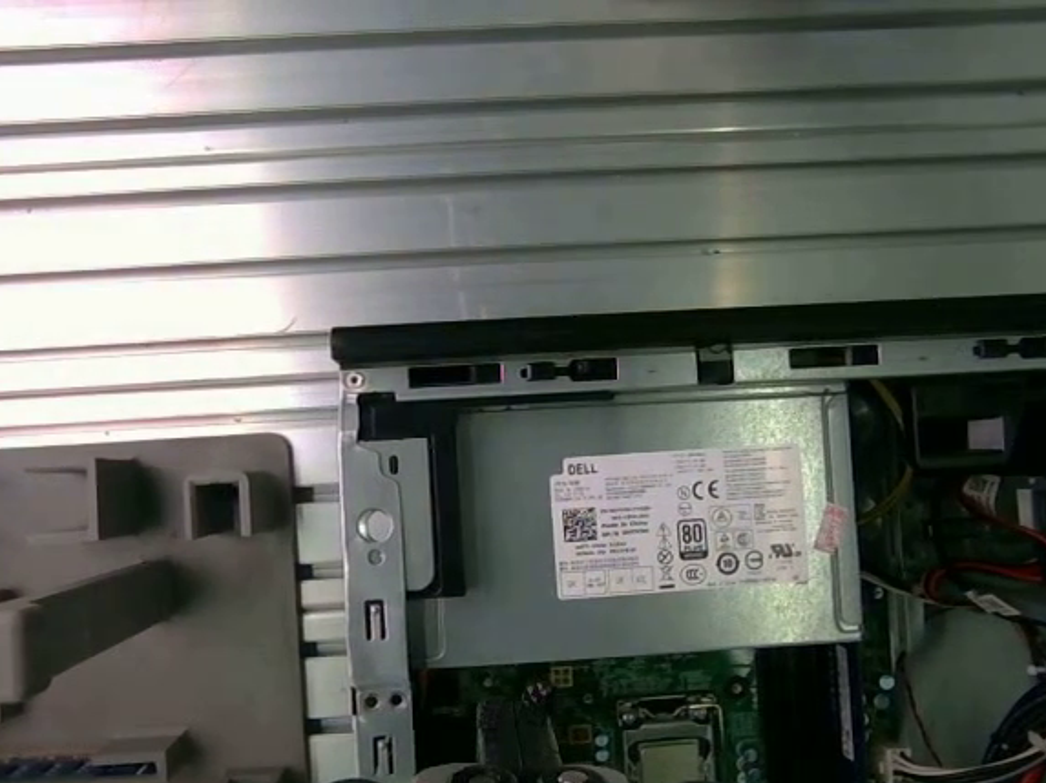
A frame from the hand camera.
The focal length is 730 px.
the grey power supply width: 7.7 centimeters
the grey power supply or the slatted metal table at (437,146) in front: the grey power supply
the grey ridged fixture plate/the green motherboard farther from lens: the green motherboard
